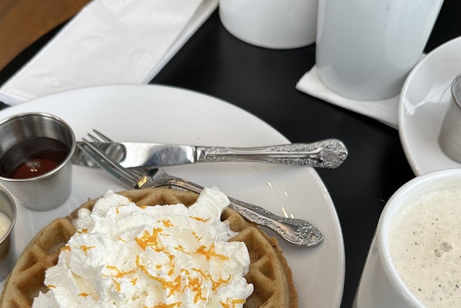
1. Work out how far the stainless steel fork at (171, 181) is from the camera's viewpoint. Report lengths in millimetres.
494 millimetres
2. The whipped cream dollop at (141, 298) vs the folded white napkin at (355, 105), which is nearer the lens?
the whipped cream dollop
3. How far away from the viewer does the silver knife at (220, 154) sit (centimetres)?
49 centimetres
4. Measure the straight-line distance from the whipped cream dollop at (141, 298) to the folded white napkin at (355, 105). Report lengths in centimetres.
25 centimetres
